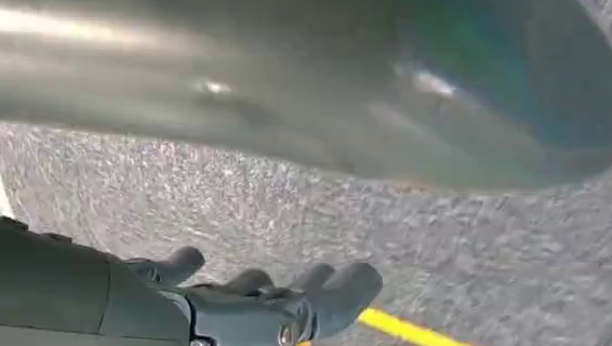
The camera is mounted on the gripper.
Query: What is the distance between the camera and the grey floor seen at <488, 256> (centimetres)? Format: JSON
Result: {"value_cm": 73.7}
Query: For this image, determine the depth of pixel <453, 216>. Answer in centimetres. Format: JSON
Result: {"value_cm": 72.7}
Query: Check whether pixel <447, 334> lies at a greater depth than pixel <98, 195>. Format: JSON
Result: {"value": false}
Query: What depth does the camera see pixel <326, 189> at (centimetres)? Format: JSON
Result: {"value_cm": 79.0}
Query: What distance separates pixel <400, 249> from the camera (centimetres)? Format: JSON
Result: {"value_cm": 79.1}
Query: Check if pixel <509, 332> is closer to camera than pixel <256, 242>. Format: JSON
Result: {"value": true}
